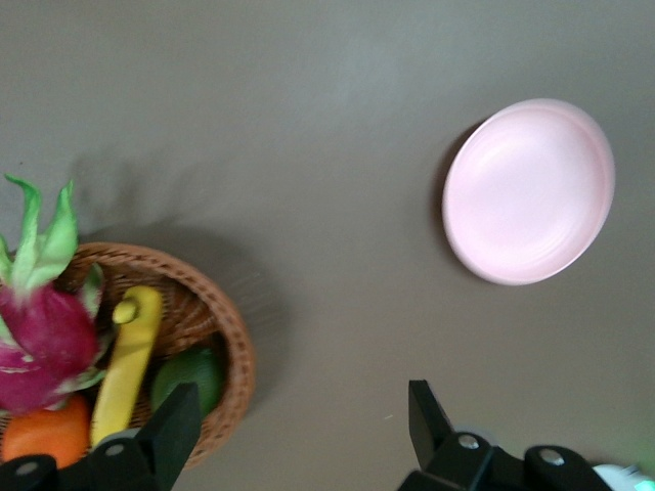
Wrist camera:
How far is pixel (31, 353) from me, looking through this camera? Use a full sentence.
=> Judging by eye, pixel (31, 353) is 0.292 m from the camera.
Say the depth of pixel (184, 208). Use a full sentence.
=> The depth of pixel (184, 208) is 0.398 m.
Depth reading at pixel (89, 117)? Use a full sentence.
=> The distance from the camera to pixel (89, 117) is 0.368 m.
